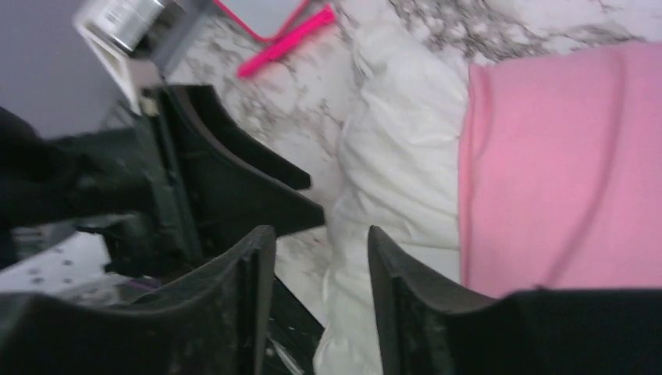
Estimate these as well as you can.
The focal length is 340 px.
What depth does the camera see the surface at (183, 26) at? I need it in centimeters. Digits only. 54
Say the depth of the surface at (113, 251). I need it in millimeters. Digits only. 355
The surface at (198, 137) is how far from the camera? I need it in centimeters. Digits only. 18
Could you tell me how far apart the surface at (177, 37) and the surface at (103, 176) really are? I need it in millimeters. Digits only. 434
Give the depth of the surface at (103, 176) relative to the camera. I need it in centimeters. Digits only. 20
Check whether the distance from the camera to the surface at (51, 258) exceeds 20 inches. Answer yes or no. no
